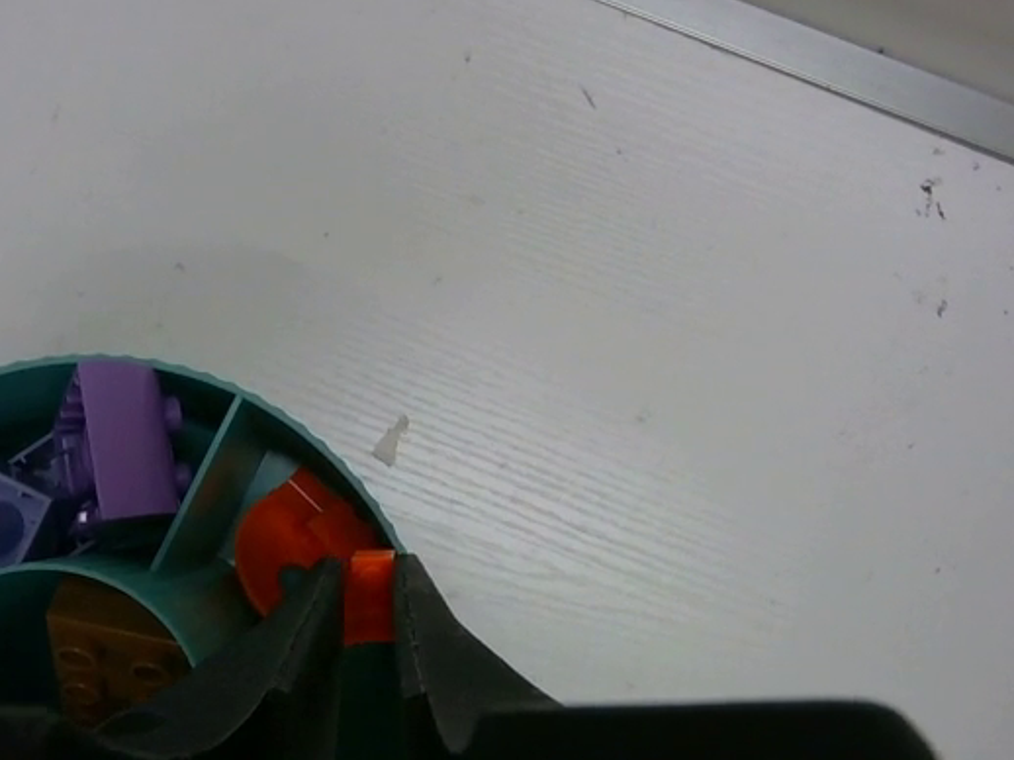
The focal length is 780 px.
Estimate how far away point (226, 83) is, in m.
0.27
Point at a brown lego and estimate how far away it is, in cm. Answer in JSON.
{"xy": [98, 661], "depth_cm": 16.5}
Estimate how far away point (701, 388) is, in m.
0.27
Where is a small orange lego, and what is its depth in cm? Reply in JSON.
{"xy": [370, 608], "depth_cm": 14.2}
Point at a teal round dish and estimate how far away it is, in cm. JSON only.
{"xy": [0, 373], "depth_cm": 16.3}
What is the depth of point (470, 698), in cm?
8.0
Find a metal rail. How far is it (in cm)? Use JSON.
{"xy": [823, 67], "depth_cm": 28.6}
